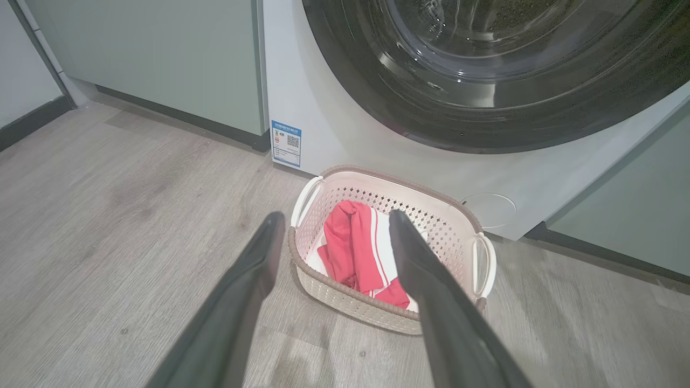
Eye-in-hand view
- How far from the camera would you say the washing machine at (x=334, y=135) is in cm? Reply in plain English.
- 54.8 cm.
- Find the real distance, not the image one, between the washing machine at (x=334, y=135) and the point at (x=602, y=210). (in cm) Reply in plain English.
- Looks like 56.2 cm.
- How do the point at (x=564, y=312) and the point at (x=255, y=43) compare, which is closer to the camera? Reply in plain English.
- That's the point at (x=255, y=43).
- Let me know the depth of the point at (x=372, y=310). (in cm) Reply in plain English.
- Somewhere near 38.2 cm.
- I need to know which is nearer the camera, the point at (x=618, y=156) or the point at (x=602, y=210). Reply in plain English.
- Going with the point at (x=618, y=156).
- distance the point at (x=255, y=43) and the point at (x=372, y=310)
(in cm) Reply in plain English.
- 49.2 cm or so.
